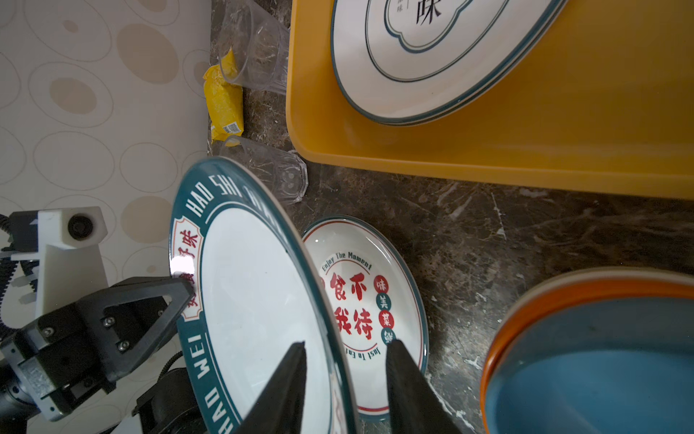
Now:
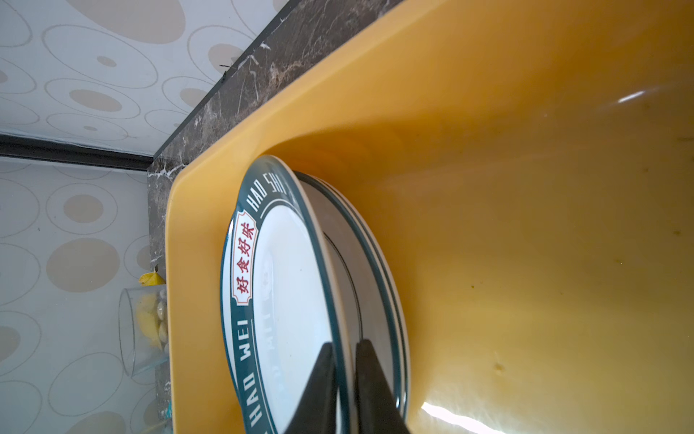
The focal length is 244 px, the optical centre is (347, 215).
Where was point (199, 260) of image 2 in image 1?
out of view
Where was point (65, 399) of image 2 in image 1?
[133, 173]
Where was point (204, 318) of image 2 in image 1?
[320, 23]
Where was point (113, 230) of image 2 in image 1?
[174, 30]
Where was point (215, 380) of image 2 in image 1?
[320, 86]
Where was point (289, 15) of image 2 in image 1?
out of view
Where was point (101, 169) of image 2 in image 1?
out of view
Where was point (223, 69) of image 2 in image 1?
out of view
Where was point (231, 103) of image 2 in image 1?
out of view
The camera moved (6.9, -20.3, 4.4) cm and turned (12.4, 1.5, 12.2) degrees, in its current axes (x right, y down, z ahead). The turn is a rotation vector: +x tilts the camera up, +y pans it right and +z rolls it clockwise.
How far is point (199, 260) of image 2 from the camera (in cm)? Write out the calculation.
Match in image 1: out of view, so can't triangulate
Estimated depth: about 22.7 cm
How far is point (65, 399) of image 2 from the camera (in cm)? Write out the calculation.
Match in image 1: (133, 173)
Lens distortion: small, but non-square pixels can throw off triangulation
Estimated depth: about 46.6 cm
